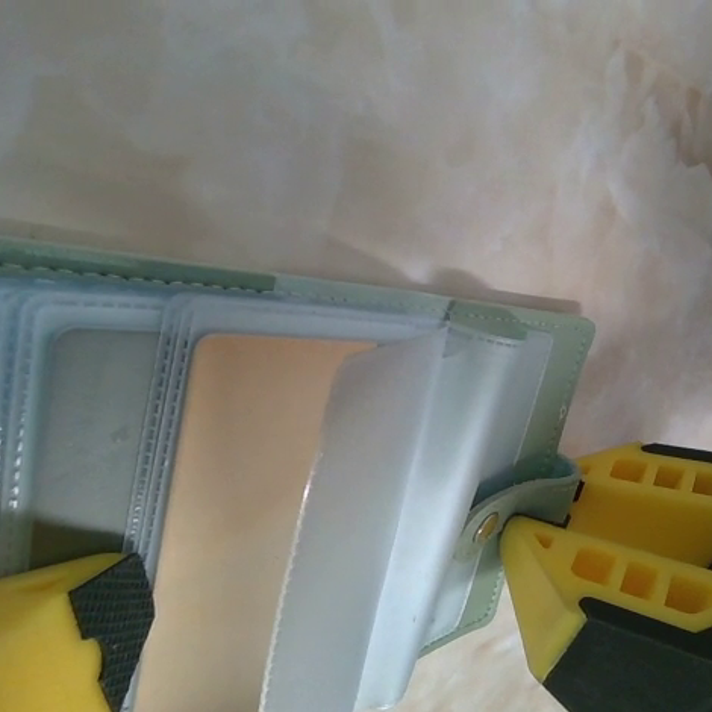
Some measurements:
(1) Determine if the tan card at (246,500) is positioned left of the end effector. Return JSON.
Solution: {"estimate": true}
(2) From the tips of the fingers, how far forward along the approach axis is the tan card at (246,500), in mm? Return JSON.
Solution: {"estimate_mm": 21}
